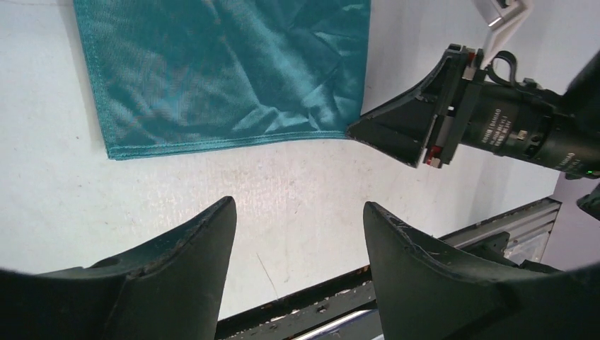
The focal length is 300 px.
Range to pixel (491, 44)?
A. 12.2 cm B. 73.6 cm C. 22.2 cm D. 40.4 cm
C
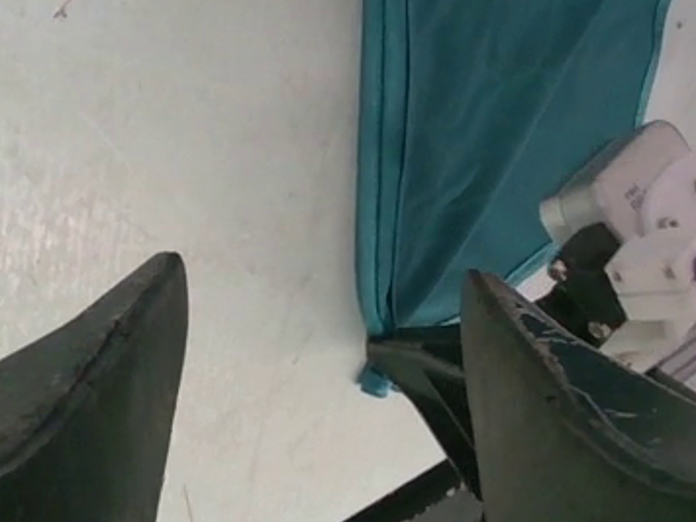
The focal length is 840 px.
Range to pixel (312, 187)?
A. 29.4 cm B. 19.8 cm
A
